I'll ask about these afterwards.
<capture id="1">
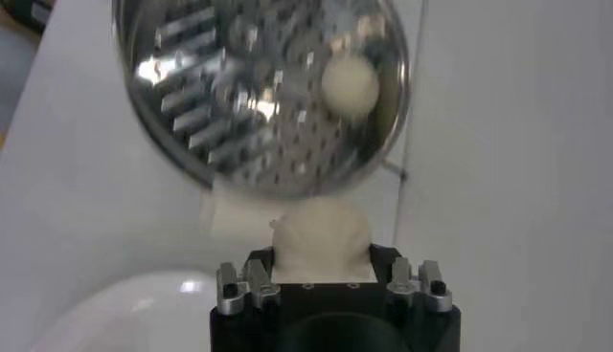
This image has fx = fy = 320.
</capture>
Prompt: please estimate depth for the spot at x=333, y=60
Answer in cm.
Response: The camera is 39.2 cm from the spot at x=333, y=60.

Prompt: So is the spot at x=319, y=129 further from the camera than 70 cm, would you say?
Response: no

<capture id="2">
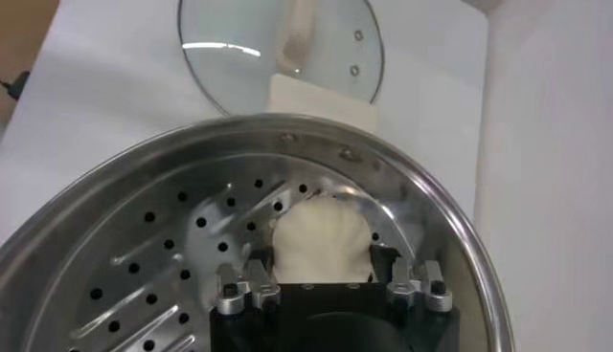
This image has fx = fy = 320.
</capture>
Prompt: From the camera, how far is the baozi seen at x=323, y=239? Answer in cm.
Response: It's 21.8 cm away.

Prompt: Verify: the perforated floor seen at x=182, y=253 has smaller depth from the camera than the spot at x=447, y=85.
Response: yes

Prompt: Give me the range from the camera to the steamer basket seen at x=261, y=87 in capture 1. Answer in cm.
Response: The camera is 36.1 cm from the steamer basket seen at x=261, y=87 in capture 1.

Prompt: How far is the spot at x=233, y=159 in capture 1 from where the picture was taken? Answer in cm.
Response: 33.9 cm from the camera.

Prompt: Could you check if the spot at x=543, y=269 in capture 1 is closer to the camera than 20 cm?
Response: no

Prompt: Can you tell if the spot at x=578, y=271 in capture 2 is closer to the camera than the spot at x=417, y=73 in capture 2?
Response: yes

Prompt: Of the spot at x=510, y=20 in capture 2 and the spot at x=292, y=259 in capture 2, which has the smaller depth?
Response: The spot at x=292, y=259 in capture 2 is closer to the camera.

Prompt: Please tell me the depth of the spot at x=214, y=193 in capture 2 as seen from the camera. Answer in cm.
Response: It's 22.6 cm away.

